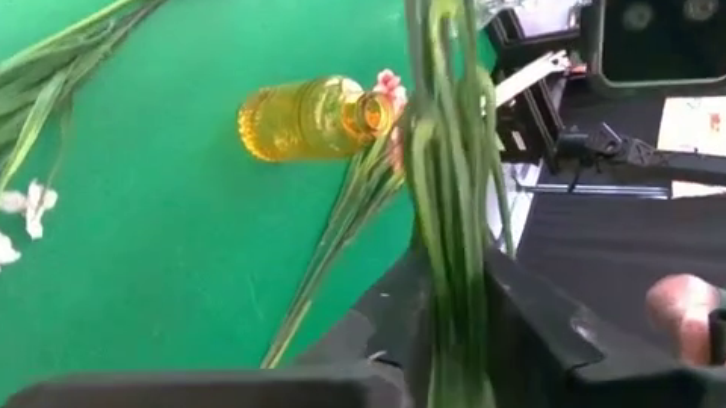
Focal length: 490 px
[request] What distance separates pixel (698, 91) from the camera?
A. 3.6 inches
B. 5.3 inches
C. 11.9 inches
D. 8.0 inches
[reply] B. 5.3 inches
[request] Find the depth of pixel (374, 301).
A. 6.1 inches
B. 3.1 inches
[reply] B. 3.1 inches
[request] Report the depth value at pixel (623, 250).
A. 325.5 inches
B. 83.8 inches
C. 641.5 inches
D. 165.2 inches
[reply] B. 83.8 inches
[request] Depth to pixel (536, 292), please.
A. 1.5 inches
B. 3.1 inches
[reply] B. 3.1 inches
